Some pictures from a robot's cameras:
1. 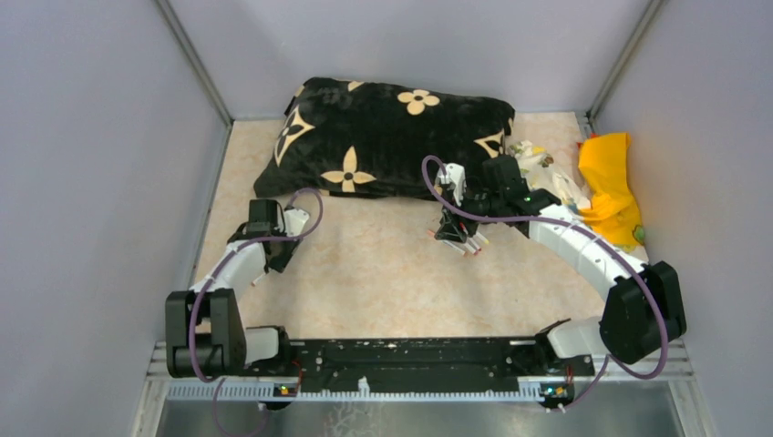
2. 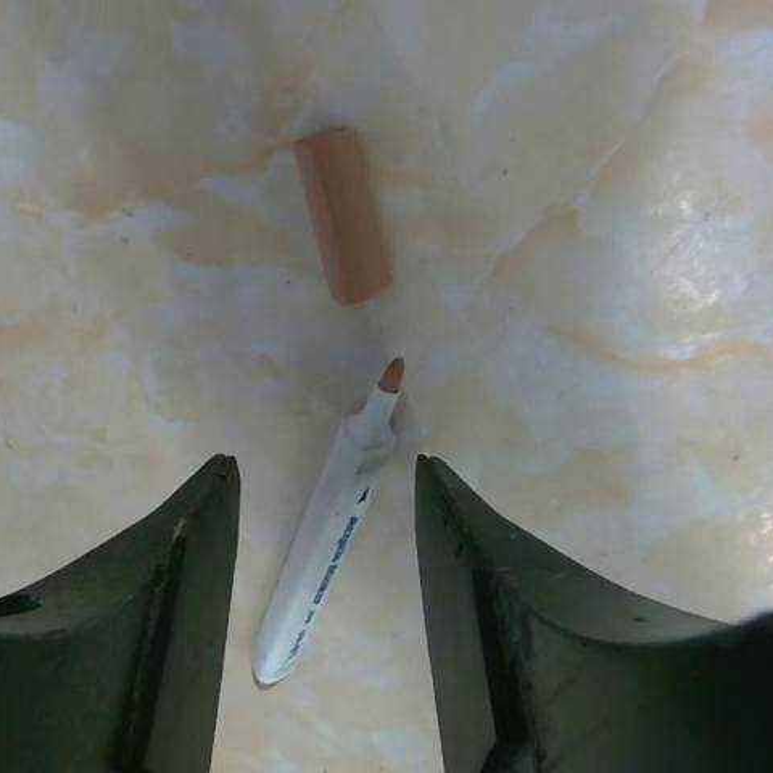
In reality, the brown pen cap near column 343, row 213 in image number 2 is 12 millimetres wide.
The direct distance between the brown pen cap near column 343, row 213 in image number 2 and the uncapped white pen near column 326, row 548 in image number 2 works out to 82 millimetres.
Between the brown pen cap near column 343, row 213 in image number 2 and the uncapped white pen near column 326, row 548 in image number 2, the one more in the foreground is the brown pen cap.
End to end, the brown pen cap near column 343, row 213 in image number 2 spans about 32 millimetres.
